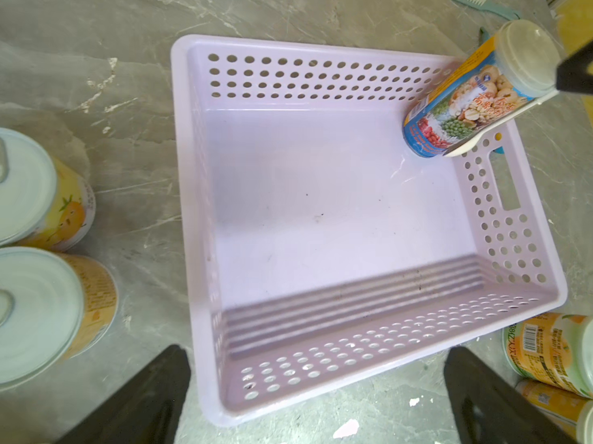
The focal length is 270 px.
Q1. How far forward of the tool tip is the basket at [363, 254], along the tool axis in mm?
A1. 184 millimetres

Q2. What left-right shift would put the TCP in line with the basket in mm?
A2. right 57 millimetres

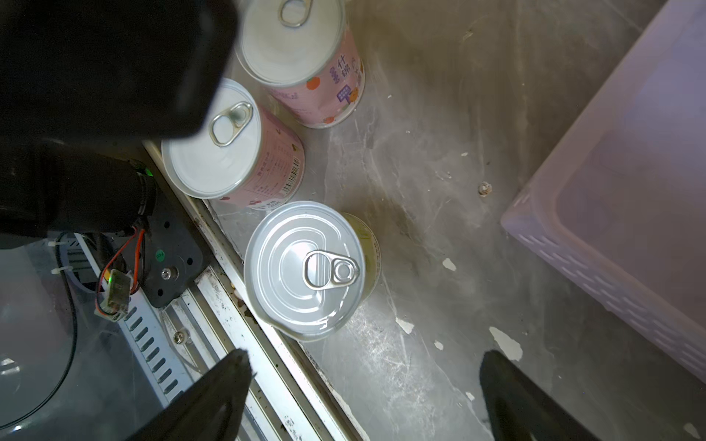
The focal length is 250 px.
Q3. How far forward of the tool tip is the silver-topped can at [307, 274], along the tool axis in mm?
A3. 52 millimetres

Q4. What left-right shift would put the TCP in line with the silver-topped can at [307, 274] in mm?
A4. left 31 millimetres

